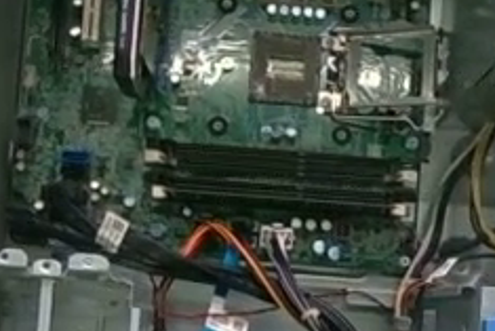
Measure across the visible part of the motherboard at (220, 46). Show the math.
Physical size ≈ 24.7 cm
Edges: (27, 21), (438, 76)
Size in the image = √((438 - 27)² + (76 - 21)²) = 415 px
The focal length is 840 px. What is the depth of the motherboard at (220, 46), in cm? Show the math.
Distance = focal length · physical size / size in the image = 840 · 24.7 / 415 = 50.0 cm
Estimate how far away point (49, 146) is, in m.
0.499
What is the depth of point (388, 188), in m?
0.495
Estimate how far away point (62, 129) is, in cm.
49.9
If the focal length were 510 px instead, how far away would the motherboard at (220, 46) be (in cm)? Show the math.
Distance = focal length · physical size / size in the image = 510 · 24.7 / 415 = 30.4 cm
